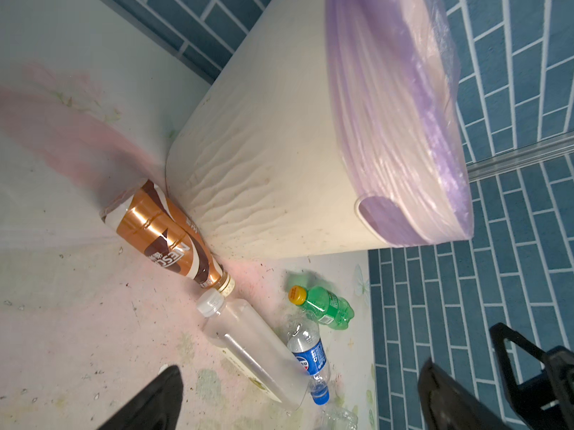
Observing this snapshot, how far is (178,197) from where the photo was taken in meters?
0.313

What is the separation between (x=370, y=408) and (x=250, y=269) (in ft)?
1.582

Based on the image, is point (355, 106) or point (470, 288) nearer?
point (355, 106)

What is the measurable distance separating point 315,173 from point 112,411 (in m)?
0.296

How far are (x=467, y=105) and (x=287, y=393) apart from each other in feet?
1.903

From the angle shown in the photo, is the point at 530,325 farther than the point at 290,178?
Yes

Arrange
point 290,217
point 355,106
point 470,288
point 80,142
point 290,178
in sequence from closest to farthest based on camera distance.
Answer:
point 355,106
point 290,178
point 290,217
point 80,142
point 470,288

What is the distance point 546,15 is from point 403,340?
2.179 feet

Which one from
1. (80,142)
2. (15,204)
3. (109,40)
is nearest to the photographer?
(15,204)

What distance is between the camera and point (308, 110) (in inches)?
6.13

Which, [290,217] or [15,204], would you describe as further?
[15,204]

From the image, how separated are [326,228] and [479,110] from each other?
0.490m

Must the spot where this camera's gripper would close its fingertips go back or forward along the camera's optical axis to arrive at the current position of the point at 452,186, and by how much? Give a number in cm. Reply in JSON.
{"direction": "forward", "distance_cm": 4.5}

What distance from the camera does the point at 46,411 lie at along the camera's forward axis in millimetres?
210

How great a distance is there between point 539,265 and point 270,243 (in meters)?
0.622

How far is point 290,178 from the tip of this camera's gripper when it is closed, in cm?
12.8

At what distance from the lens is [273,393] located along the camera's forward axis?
0.322 metres

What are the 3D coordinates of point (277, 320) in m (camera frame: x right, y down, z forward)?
(-0.015, 0.176, 0.418)

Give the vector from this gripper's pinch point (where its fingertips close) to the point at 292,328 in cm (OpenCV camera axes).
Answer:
(0.5, 11.6, 29.3)

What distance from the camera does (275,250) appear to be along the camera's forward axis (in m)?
0.279

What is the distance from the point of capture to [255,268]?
1.345 ft

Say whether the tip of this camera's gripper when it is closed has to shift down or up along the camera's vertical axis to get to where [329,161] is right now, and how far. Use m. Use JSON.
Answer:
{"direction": "up", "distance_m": 0.090}

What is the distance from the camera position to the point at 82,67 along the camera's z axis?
0.998ft

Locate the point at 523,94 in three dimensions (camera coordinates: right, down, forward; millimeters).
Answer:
(437, -207, 440)

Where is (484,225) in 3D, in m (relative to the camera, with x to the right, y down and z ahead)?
(0.506, 0.026, 0.589)

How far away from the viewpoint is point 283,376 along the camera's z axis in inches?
12.88

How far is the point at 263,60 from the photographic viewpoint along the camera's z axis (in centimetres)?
18.0
